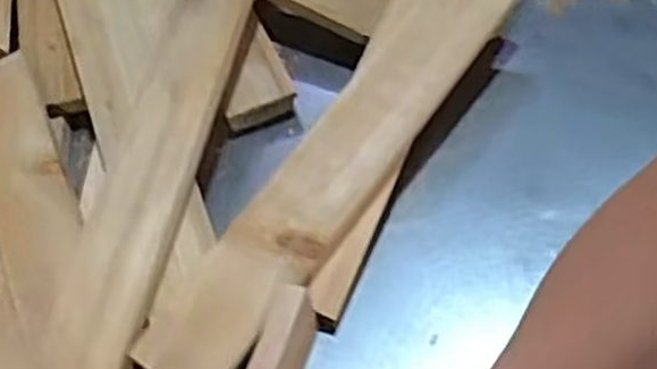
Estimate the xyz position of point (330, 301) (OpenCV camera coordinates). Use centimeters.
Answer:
(0.2, 9.2, 67.6)

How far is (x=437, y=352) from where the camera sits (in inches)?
26.07

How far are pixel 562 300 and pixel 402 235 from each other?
310mm

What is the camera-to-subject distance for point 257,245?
0.662 m

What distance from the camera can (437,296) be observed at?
0.683 metres

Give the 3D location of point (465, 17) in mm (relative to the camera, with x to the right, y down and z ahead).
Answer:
(124, -150, 766)

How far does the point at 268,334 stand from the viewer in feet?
2.002

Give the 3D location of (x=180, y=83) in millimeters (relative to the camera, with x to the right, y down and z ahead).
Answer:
(-132, -90, 763)

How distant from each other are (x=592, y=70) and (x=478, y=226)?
0.705ft

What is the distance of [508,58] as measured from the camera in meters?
0.828

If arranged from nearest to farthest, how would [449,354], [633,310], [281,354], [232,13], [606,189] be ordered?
[633,310], [281,354], [449,354], [606,189], [232,13]

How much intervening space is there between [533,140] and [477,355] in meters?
0.218

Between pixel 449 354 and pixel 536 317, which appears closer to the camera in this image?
pixel 536 317

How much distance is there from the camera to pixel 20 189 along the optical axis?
29.34 inches

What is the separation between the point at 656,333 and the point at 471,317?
0.274 m

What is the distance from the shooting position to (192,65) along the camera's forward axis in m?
0.775

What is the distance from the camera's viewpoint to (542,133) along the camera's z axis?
0.774m

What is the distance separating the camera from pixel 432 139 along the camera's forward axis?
0.778 meters

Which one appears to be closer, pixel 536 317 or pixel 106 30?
pixel 536 317

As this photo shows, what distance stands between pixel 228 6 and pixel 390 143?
0.746ft

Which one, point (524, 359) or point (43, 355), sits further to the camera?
point (43, 355)

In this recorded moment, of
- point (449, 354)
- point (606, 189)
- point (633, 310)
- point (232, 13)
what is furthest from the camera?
point (232, 13)

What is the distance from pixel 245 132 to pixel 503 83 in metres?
0.248
